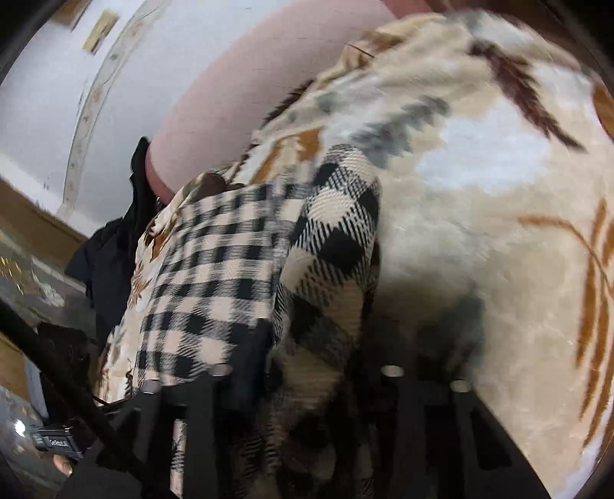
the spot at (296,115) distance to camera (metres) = 0.283
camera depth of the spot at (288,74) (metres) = 0.305
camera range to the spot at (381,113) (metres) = 0.174
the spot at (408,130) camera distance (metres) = 0.145
